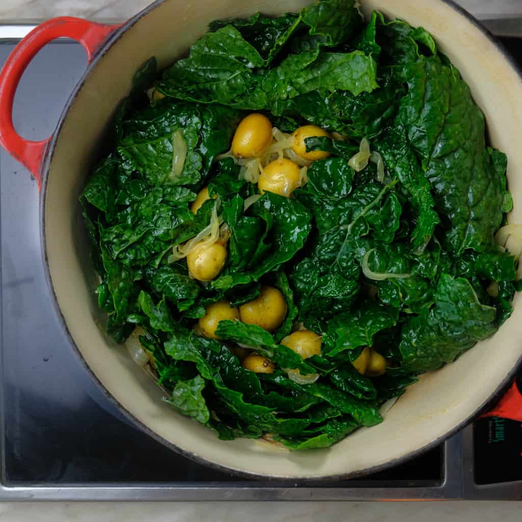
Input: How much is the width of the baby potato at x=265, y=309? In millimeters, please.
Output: 31 mm
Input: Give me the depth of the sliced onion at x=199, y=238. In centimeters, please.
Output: 55.3 cm
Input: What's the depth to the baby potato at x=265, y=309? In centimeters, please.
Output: 55.4 cm
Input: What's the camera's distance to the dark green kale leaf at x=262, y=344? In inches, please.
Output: 21.5 in
